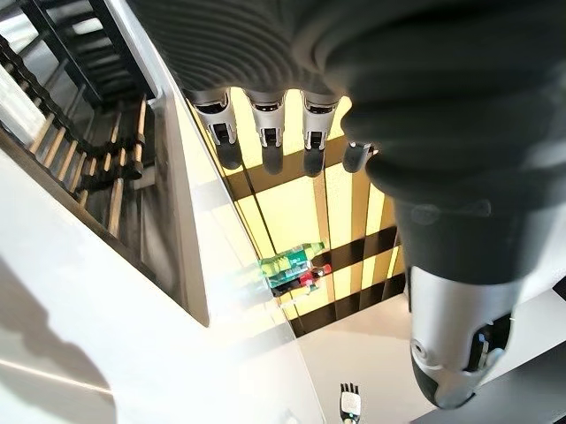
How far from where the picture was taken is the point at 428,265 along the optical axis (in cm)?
8.7

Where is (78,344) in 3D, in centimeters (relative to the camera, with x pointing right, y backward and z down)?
(-6.5, -8.5, 3.5)

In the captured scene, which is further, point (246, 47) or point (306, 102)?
point (306, 102)

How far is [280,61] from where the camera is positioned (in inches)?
2.88

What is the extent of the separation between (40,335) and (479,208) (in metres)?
0.117

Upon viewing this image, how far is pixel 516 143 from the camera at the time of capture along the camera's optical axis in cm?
5.3

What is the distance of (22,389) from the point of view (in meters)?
0.066

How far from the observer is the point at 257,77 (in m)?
0.082

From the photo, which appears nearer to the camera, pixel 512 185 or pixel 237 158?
pixel 512 185

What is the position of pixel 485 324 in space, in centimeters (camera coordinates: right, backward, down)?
(6.8, -9.6, 3.3)

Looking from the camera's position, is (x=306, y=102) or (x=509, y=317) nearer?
(x=509, y=317)

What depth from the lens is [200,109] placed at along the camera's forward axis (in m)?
0.121

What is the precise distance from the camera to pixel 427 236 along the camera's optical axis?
3.10 inches

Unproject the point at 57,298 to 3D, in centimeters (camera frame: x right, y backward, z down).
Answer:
(-7.0, -8.4, 2.1)

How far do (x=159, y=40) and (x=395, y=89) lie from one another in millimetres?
63

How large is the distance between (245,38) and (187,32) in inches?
0.61

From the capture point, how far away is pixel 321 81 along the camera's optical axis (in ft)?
0.281

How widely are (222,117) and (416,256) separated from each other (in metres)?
0.103

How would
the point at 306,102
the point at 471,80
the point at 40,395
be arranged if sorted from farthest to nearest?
the point at 306,102 → the point at 40,395 → the point at 471,80

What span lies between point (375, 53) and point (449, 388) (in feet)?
0.483

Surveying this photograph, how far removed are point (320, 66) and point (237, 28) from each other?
21mm

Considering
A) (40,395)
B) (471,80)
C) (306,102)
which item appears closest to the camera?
(471,80)

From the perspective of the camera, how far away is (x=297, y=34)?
0.199ft
